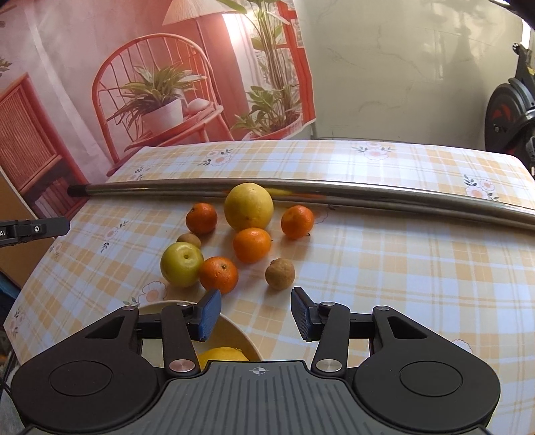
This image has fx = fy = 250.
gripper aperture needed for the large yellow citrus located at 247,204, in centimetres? 5.3 cm
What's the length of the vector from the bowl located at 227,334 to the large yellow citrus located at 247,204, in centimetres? 13.0 cm
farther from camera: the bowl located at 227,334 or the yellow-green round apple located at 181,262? the yellow-green round apple
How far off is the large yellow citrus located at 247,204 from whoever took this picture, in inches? 10.1 in
